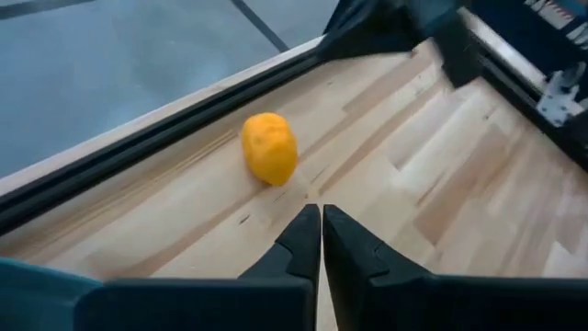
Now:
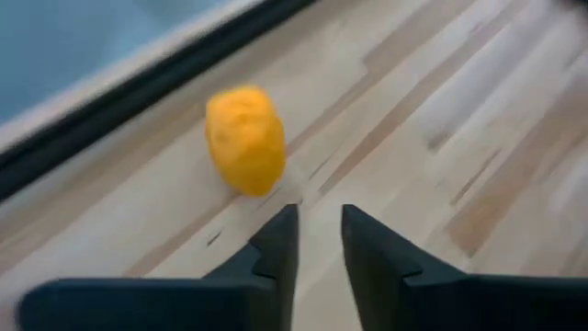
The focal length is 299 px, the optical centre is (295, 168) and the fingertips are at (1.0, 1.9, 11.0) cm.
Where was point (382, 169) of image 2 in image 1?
[363, 179]
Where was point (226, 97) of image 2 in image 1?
[260, 116]
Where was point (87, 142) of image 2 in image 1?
[160, 145]
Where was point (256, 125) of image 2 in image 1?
[281, 133]
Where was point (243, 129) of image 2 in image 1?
[273, 134]
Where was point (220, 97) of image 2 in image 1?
[256, 116]
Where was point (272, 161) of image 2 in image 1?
[291, 159]
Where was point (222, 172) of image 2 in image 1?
[253, 169]
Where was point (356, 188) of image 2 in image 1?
[345, 190]
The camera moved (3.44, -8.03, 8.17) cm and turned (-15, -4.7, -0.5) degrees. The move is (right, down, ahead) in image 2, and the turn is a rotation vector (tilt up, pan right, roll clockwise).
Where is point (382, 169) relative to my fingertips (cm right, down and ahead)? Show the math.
In image 1: (363, 179)
Lens distortion: small
Corrected for the turn = (363, 179) rotated by (15, 4.7, 0.5) degrees = (392, 100)
Shift in y = 100 − 169 = -69 px
Pixels from centre = 100 − 168 = -68 px
Depth = (focal length × move down − pixels from centre × move ahead) ÷ shift = (299 × (-8.03) − (-68) × 8.17) ÷ (-69) = (-2400.97 − (-555.56)) ÷ (-69) = -1845.41 ÷ (-69) = 26.7 cm
Right of the camera = (x − centre x) × depth ÷ focal length = (382 − 295) × 26.7 ÷ 299 = 7.8 cm
Down from the camera = (y − centre y) × depth ÷ focal length = (169 − 168) × 26.7 ÷ 299 = 0.1 cm
From the fingertips = (right, down, depth) − fingertips = (7.8, 0.1, 26.7) − (1.0, 1.9, 11.0) = (6.8, -1.8, 15.7) cm
Between the fingers? no
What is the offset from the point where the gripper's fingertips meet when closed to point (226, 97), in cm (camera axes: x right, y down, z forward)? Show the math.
In image 1: (260, 116)
Lens distortion: small
Corrected for the turn = (260, 116) rotated by (15, 4.7, 0.5) degrees = (284, 30)
Shift in y = 30 − 97 = -67 px
Pixels from centre = 30 − 168 = -138 px
Depth = (focal length × move down − pixels from centre × move ahead) ÷ shift = (299 × (-8.03) − (-138) × 8.17) ÷ (-67) = (-2400.97 − (-1127.46)) ÷ (-67) = -1273.51 ÷ (-67) = 19.0 cm
Right of the camera = (x − centre x) × depth ÷ focal length = (226 − 295) × 19.0 ÷ 299 = -4.4 cm
Down from the camera = (y − centre y) × depth ÷ focal length = (97 − 168) × 19.0 ÷ 299 = -4.5 cm
From the fingertips = (right, down, depth) − fingertips = (-4.4, -4.5, 19.0) − (1.0, 1.9, 11.0) = (-5.4, -6.4, 8.0) cm
Between the fingers? no
